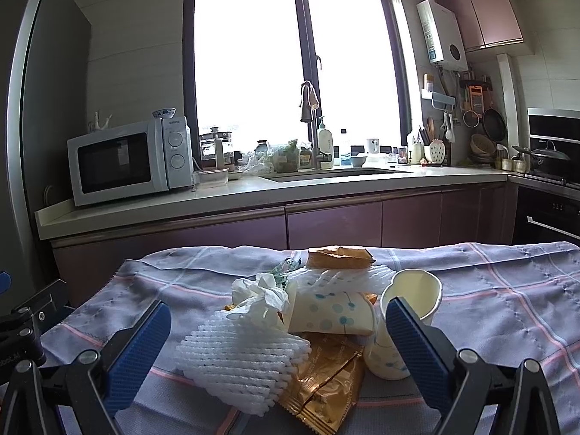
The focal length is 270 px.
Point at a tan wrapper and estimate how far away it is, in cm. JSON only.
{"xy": [340, 258], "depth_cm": 24.1}
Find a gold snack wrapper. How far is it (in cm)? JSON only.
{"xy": [327, 387], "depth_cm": 17.0}
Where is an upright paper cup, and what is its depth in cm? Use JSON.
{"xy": [415, 290], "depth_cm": 20.8}
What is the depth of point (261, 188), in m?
0.748
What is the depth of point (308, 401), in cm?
15.7
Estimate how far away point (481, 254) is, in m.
0.355
